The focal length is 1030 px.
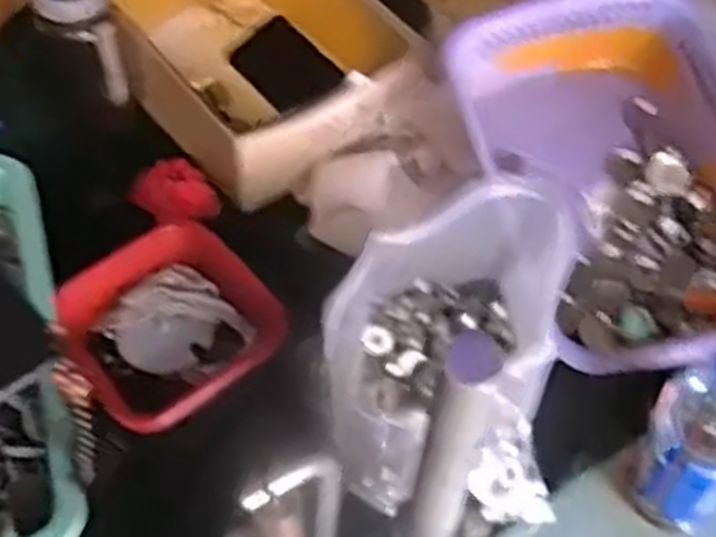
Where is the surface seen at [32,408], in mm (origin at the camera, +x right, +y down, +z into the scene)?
(-237, 102, 756)

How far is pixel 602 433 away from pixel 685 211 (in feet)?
0.75

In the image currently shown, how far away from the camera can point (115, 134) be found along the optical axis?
39.63 inches

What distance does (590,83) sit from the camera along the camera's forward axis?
37.53 inches

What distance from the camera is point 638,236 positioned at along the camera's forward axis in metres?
0.91

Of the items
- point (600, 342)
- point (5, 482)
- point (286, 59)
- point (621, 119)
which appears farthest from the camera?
point (286, 59)

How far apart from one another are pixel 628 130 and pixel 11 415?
23.49 inches

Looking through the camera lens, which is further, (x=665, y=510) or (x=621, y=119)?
(x=621, y=119)

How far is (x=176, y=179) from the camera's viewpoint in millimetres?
936

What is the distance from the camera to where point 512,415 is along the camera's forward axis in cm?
72.1

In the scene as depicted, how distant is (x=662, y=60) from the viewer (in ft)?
3.11

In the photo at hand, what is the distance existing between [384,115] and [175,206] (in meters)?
0.21

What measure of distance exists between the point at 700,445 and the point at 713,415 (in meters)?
0.03

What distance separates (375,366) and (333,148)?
26.8 centimetres

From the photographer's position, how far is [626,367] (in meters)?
0.81

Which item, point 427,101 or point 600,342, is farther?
point 427,101

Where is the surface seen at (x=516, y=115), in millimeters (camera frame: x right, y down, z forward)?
(144, -139, 933)

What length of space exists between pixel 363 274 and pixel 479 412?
13.2 centimetres

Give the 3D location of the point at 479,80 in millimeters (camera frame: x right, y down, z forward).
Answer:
(107, -166, 907)

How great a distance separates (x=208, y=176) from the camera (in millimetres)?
946

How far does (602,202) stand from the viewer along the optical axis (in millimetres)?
918

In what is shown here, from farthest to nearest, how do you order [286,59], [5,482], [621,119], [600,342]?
[286,59]
[621,119]
[600,342]
[5,482]

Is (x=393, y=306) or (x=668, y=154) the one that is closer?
(x=393, y=306)
